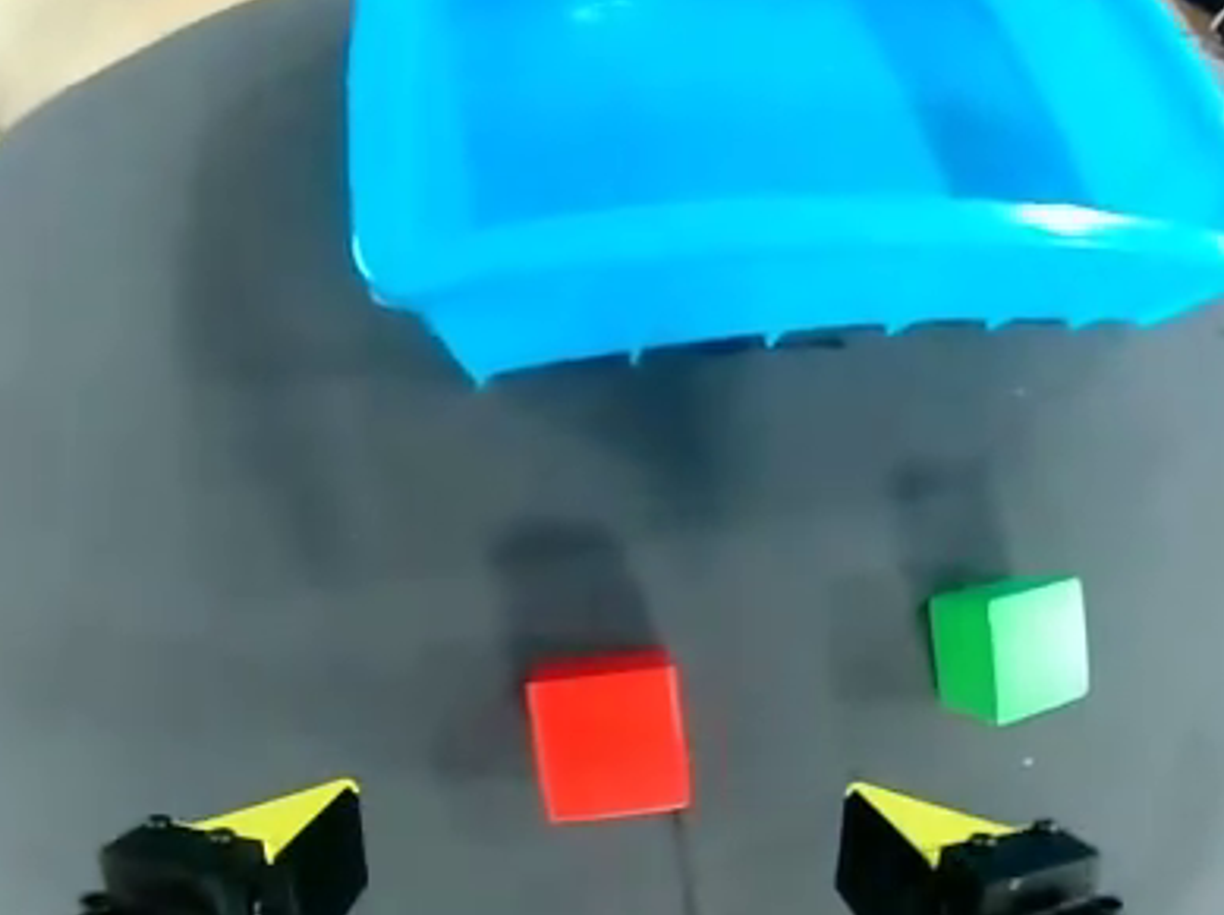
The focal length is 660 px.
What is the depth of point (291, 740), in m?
0.15
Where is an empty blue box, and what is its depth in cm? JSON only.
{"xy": [511, 256], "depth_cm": 8.5}
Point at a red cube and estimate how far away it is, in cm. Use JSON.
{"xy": [608, 737], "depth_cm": 12.6}
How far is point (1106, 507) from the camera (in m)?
0.15
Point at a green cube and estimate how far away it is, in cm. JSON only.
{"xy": [1008, 649], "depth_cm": 12.4}
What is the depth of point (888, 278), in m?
0.11
